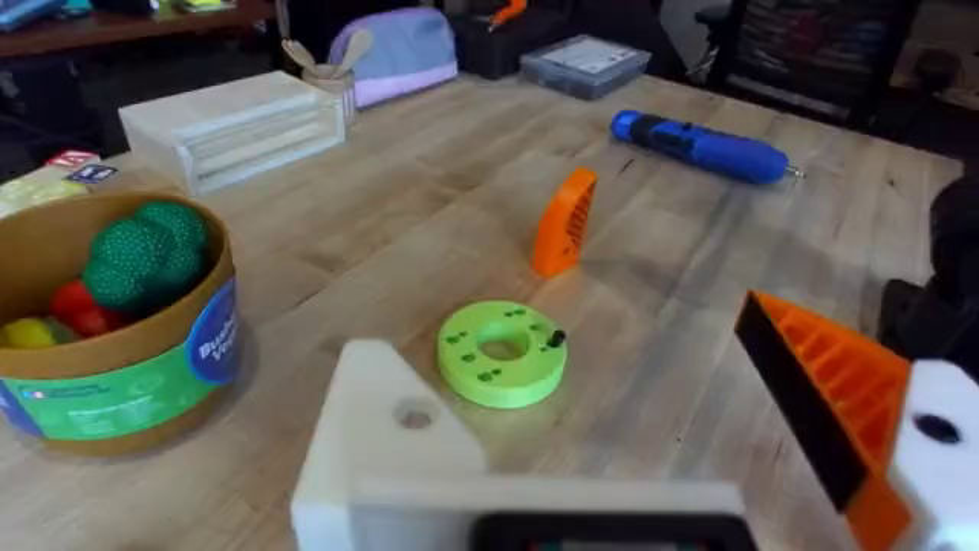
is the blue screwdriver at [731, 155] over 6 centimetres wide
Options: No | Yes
No
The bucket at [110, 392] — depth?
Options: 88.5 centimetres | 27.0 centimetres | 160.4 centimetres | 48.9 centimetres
27.0 centimetres
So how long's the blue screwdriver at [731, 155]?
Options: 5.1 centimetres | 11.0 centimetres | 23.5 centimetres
23.5 centimetres
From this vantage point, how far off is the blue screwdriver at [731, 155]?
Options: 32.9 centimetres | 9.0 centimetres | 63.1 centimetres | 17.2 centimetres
63.1 centimetres
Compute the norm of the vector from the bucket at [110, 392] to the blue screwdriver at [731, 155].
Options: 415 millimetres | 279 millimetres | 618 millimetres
618 millimetres
